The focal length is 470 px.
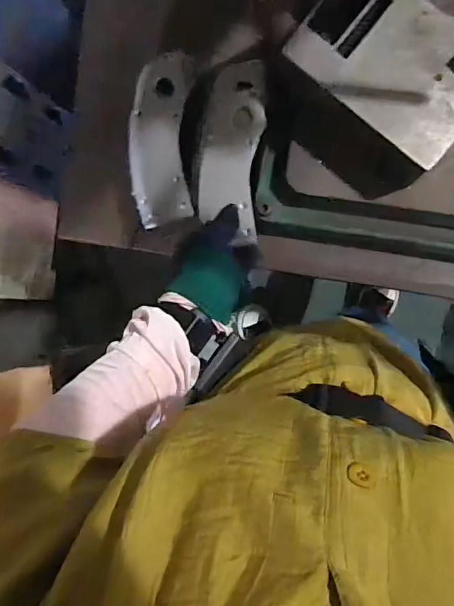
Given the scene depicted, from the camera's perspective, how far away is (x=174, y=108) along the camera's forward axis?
0.524 m

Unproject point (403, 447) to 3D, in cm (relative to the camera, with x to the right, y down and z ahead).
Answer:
(9.4, 7.7, 24.7)

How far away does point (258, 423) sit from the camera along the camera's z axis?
0.276m

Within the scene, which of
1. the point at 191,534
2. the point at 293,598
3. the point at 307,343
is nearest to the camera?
the point at 293,598

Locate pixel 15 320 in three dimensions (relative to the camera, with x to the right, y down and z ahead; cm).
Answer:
(-66.3, 5.5, 148.1)

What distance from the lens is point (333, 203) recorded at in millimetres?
559

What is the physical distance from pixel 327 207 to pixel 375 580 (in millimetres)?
437

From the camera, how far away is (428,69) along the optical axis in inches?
17.31

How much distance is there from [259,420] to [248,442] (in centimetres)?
2.3

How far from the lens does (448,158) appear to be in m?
0.520

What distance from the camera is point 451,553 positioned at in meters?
0.203

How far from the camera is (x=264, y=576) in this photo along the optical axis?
0.194 meters

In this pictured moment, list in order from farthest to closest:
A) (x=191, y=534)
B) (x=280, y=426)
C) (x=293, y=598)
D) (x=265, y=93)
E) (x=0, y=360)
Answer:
1. (x=0, y=360)
2. (x=265, y=93)
3. (x=280, y=426)
4. (x=191, y=534)
5. (x=293, y=598)

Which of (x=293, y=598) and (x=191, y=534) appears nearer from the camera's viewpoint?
(x=293, y=598)

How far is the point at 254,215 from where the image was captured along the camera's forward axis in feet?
1.806

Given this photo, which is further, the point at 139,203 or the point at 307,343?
the point at 139,203

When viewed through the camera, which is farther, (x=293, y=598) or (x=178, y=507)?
(x=178, y=507)

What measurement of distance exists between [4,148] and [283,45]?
0.501 m

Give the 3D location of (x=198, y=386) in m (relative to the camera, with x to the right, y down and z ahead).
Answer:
(-0.027, 0.082, 0.460)

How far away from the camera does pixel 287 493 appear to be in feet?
0.727

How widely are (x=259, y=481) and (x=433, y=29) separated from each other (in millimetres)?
435

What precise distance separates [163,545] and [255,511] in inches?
1.77
